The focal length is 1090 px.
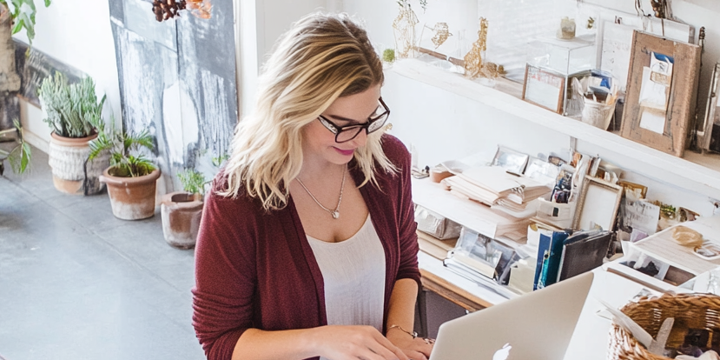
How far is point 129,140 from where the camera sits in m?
5.43

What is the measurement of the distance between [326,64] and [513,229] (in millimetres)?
1293

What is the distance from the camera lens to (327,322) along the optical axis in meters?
2.30

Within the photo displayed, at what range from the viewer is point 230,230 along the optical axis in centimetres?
215

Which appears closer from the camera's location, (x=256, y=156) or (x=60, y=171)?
(x=256, y=156)

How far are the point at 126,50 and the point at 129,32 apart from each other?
0.11m

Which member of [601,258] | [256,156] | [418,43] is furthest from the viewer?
[418,43]

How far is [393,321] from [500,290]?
80 centimetres

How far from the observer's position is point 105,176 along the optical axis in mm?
5376

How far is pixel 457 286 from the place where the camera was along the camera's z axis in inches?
127

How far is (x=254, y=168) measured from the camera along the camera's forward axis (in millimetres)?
2130

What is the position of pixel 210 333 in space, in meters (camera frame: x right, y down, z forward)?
(-0.30, 0.31, 2.20)

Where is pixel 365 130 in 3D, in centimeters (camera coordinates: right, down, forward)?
(1, -10, 219)

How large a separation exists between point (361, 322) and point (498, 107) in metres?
1.21

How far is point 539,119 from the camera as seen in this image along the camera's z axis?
325 cm

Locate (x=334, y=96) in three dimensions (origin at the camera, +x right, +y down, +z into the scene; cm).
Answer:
(-5, -16, 212)

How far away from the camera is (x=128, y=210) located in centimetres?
540

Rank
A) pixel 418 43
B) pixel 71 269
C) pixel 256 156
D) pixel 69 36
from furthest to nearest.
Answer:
pixel 69 36 > pixel 71 269 > pixel 418 43 > pixel 256 156

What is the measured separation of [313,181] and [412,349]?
0.41 metres

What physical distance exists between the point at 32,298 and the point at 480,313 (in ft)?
10.5

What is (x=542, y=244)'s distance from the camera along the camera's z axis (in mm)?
3040

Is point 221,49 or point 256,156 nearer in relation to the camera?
point 256,156

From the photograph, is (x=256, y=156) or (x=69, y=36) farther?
(x=69, y=36)
